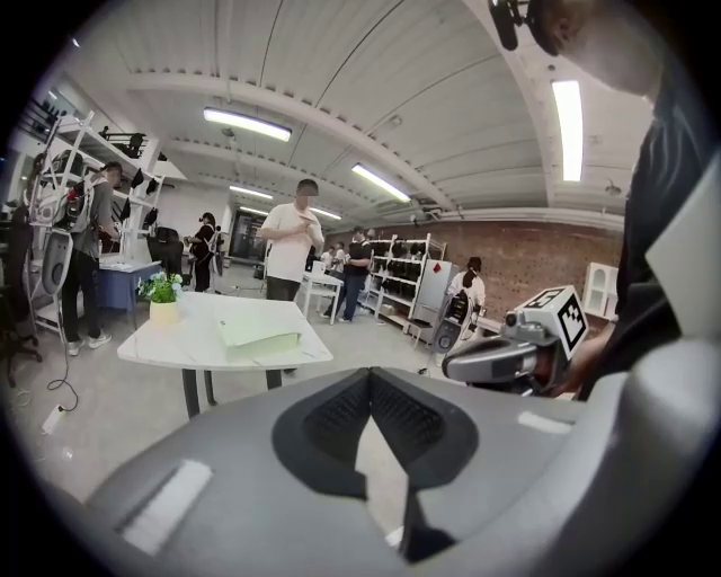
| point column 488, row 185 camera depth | 220.7 centimetres |
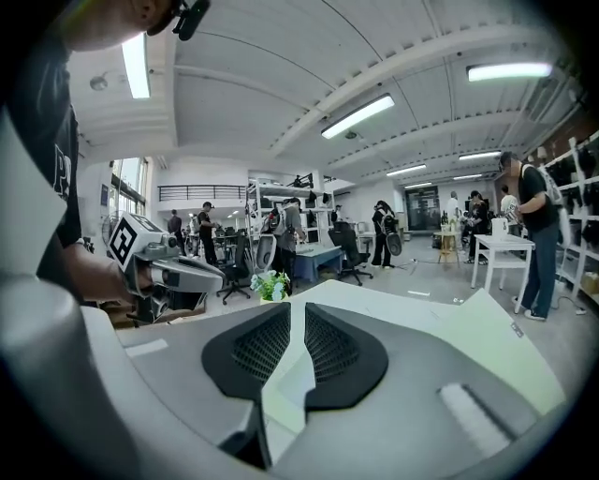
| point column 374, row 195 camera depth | 506.5 centimetres |
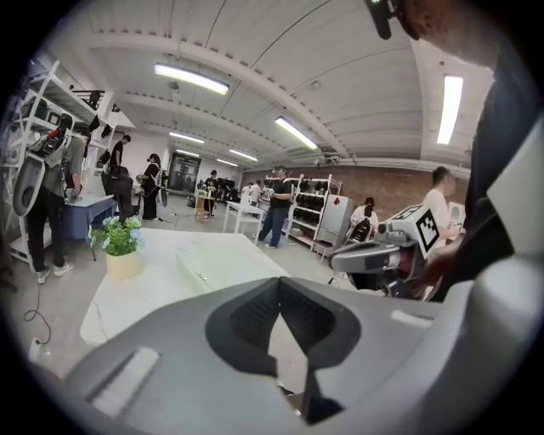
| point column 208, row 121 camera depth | 273.4 centimetres |
